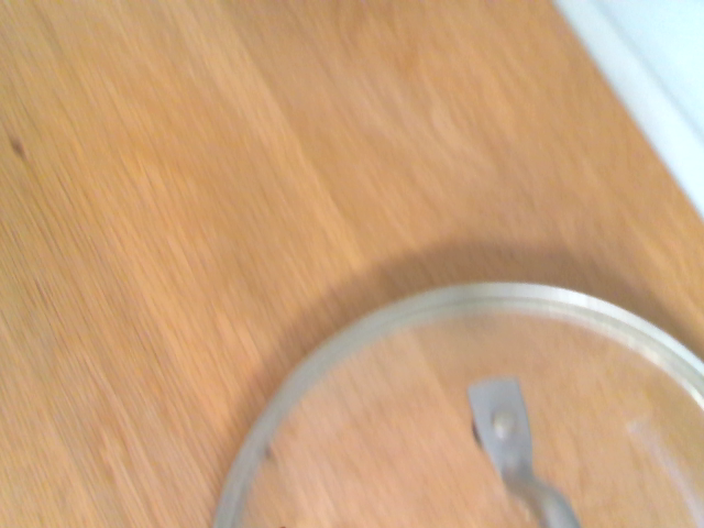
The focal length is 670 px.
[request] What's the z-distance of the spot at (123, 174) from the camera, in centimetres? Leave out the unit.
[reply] 21.0
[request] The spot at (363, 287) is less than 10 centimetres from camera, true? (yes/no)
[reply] no
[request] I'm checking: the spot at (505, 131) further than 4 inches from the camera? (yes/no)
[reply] yes
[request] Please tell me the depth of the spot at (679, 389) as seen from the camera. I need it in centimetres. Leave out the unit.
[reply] 20.4
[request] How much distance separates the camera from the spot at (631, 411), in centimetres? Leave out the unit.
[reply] 20.2
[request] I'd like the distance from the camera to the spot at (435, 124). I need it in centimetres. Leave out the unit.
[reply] 21.9
